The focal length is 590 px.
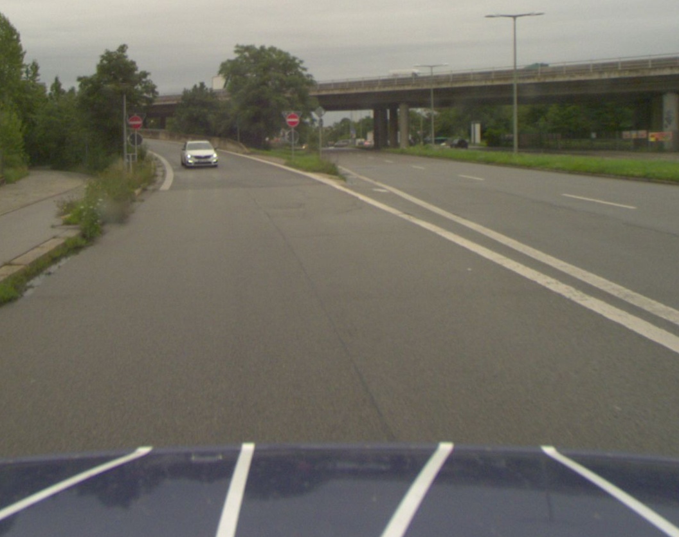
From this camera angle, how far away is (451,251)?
8.79 metres

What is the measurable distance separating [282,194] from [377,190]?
112 inches

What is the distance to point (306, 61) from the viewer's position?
49.7 meters

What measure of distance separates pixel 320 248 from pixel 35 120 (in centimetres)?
5233

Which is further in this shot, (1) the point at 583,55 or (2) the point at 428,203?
(1) the point at 583,55

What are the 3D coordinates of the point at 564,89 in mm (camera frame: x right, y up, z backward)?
(24841, 20289, -67862)

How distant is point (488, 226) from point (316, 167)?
50.9ft

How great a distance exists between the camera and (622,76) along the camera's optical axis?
2262 inches

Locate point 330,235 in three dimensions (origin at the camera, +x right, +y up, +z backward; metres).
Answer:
(-0.21, 0.58, -10.12)

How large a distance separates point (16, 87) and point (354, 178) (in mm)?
38299

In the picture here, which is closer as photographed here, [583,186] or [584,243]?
[584,243]

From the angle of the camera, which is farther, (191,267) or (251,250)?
(251,250)

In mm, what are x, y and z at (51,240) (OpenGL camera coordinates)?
(-4799, 421, -9193)

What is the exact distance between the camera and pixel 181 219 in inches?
499

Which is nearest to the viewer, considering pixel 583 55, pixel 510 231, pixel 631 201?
pixel 510 231

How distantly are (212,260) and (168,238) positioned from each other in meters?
2.31

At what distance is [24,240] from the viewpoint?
29.4 feet

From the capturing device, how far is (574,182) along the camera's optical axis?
1930 cm

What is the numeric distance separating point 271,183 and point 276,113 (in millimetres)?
29505

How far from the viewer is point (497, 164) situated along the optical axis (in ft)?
97.2

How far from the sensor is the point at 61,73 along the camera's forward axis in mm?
62113

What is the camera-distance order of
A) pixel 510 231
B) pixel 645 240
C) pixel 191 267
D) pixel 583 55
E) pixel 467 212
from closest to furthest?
pixel 191 267, pixel 645 240, pixel 510 231, pixel 467 212, pixel 583 55

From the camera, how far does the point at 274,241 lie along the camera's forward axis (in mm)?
9725
